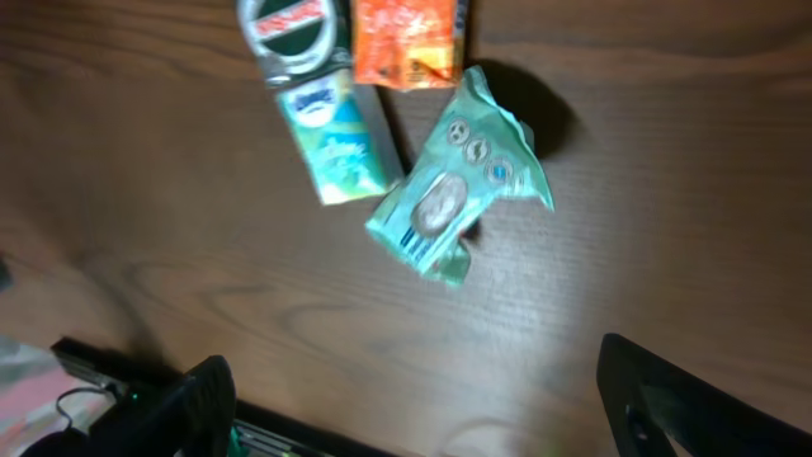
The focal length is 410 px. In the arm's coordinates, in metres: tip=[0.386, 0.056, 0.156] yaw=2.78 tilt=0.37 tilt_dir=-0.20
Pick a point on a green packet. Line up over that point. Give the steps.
Green packet: pixel (477, 166)
Going straight down, the gripper lands at: (499, 182)
Error right in the picture ≈ -0.013 m
Error up in the picture ≈ 0.005 m
Picture right, in the arm's axes = (cos(yaw), sin(yaw)) = (cos(2.78), sin(2.78)) = (-0.935, 0.354)
Picture up, in the arm's axes = (-sin(yaw), cos(yaw)) = (-0.354, -0.935)
Move = error right × picture right + error up × picture up = -0.013 × (-0.935, 0.354) + 0.005 × (-0.354, -0.935) = (0.010, -0.009) m
New position = tip + move = (0.386, 0.056) + (0.010, -0.009) = (0.396, 0.047) m
Length of the move = √(0.010² + (-0.009)²) = 0.013 m
Lined up before the move (within 0.02 m)? 0.013 < 0.02, so yes
